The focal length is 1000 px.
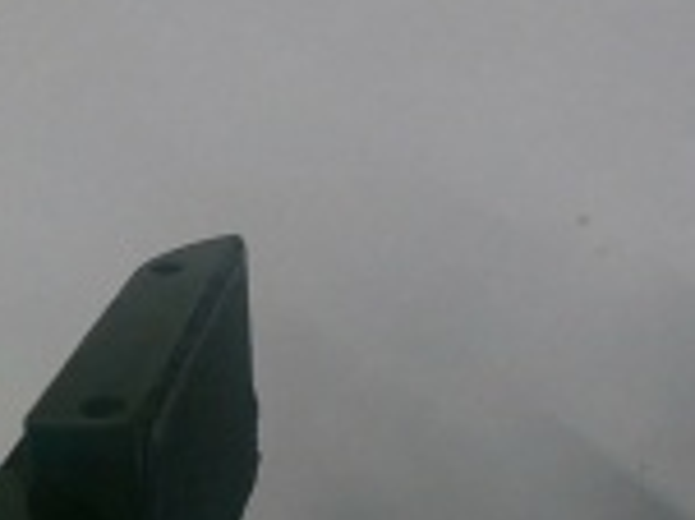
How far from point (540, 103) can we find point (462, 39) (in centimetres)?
1.8

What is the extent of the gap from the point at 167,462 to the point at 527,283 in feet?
0.26

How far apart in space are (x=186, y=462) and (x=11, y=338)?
71 millimetres

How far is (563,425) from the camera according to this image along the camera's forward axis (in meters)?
0.13

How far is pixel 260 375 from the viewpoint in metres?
0.13

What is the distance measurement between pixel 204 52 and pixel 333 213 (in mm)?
39

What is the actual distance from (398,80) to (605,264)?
1.79 inches

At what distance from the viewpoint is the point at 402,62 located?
16.1 centimetres

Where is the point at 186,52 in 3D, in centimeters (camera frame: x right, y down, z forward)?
(-2.6, -3.4, 16.4)

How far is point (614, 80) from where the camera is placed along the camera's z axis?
0.16 m

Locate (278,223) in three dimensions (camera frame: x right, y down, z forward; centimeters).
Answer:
(-1.0, -0.5, 14.5)

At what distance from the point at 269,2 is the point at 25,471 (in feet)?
0.39

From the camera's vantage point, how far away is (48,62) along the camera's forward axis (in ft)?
0.54

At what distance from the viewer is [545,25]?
165mm

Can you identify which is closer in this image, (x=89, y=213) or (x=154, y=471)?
(x=154, y=471)

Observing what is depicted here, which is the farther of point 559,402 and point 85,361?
point 559,402

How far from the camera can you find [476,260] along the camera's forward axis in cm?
14.0

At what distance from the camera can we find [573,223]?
0.14 m

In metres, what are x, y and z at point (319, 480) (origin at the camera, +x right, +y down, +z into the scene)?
(-0.003, 0.027, 0.123)

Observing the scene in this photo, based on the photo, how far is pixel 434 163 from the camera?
0.15 metres
